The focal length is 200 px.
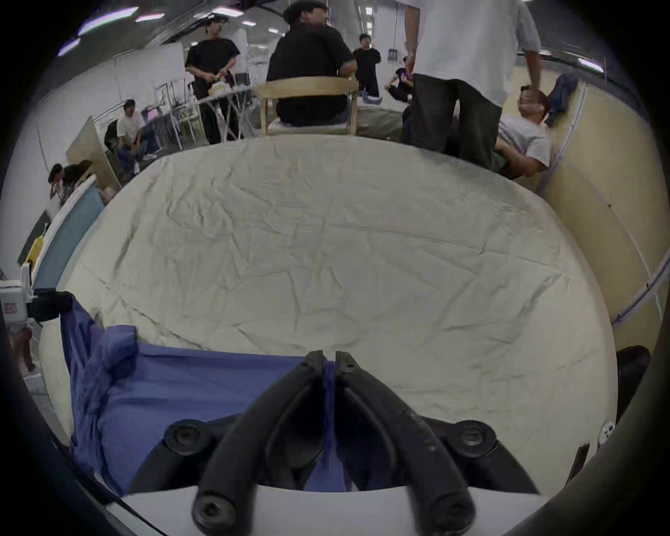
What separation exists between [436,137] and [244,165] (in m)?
0.680

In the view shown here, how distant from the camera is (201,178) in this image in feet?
1.453

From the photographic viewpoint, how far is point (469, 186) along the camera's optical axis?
453mm

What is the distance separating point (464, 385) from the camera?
175 millimetres

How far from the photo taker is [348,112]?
86.8 cm

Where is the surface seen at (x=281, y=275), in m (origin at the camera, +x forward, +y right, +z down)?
(0.262, -0.073, 0.010)

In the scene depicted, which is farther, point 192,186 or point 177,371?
point 192,186

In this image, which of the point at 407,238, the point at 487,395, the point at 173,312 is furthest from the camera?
the point at 407,238

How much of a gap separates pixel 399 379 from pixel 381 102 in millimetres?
1968

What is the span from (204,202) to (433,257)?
475mm

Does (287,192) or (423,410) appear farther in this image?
(287,192)

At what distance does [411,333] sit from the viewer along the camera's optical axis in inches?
8.59

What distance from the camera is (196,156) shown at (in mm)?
574

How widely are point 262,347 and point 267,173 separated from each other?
0.403 meters

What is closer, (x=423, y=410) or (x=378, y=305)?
(x=423, y=410)

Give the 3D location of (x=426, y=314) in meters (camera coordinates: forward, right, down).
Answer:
(0.231, 0.116, 0.059)

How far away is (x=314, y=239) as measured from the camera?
0.303m

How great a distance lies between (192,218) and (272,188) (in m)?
0.185

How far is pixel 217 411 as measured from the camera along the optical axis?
0.143 meters

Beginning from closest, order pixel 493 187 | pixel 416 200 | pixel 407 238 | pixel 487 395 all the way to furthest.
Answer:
pixel 487 395, pixel 407 238, pixel 416 200, pixel 493 187

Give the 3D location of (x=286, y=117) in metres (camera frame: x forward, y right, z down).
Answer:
(0.846, -0.262, -0.816)

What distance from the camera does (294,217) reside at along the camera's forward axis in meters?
0.332

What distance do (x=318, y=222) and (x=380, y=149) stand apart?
1.356 feet
